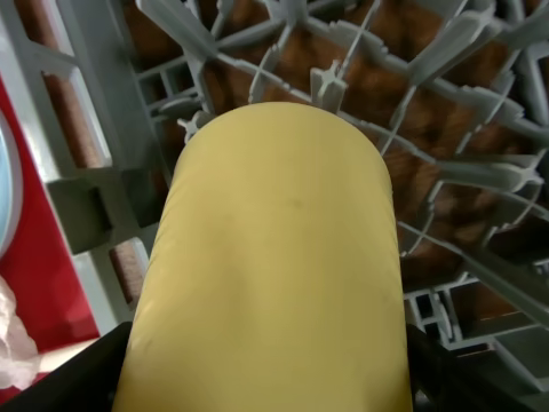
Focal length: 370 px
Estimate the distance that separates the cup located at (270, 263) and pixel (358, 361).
0.023 m
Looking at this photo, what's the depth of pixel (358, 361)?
0.067 m
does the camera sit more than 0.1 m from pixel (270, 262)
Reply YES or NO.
NO
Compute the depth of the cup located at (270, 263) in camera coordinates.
0.071 m
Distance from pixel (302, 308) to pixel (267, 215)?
0.020 m
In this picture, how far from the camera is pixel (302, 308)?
0.067 m
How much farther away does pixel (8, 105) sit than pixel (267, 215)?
0.159 m
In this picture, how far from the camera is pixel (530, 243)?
0.210 m
